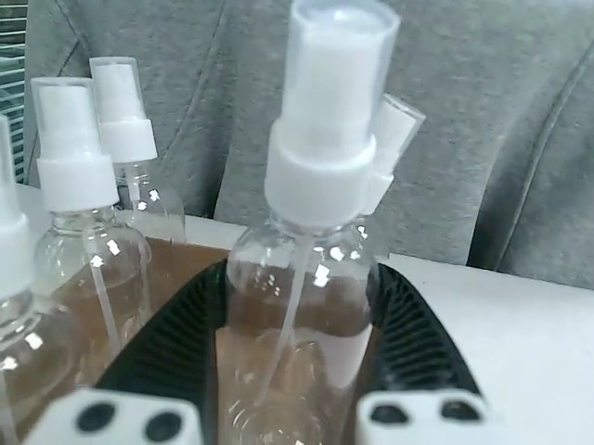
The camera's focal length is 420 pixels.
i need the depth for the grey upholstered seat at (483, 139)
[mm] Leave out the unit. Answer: 264
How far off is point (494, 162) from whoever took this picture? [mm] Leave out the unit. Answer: 282
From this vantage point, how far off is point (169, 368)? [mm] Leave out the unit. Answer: 89
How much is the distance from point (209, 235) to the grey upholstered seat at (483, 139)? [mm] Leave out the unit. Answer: 210
